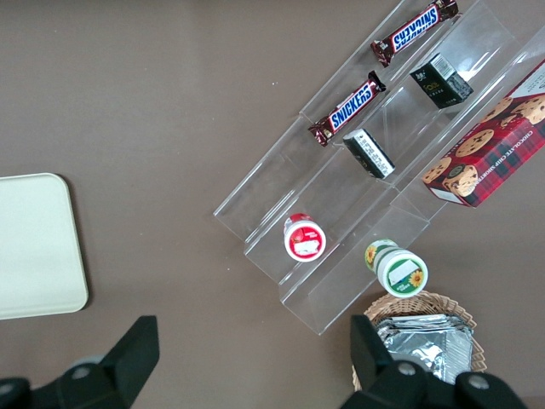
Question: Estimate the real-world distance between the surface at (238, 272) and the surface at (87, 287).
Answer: 0.271 m

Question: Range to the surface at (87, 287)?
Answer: 0.610 m

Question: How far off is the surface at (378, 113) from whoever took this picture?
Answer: 0.573 m

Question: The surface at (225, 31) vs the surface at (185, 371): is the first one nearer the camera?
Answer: yes

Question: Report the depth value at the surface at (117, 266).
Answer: 0.608 m

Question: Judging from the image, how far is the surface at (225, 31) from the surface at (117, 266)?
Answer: 0.446 m

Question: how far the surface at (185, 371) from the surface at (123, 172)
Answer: 0.384 m

